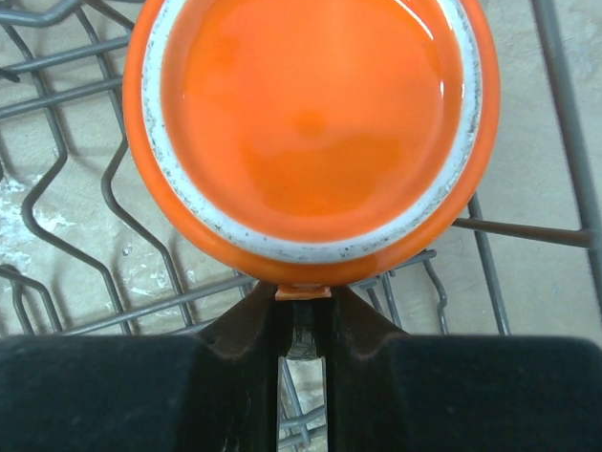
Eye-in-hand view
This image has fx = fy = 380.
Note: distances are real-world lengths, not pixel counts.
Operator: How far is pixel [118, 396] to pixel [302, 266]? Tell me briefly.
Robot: 69 mm or so.
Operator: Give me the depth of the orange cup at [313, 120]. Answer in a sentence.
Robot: The camera is 108 mm from the orange cup at [313, 120].
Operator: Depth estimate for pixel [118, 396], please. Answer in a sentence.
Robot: Pixel [118, 396] sits about 32 mm away.
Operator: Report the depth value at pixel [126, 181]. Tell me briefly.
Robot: 173 mm.
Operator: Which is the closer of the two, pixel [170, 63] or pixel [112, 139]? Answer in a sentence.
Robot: Pixel [170, 63] is closer to the camera.
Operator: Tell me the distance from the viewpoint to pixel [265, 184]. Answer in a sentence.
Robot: Its depth is about 105 mm.
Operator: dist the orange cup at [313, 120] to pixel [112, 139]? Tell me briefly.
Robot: About 110 mm apart.
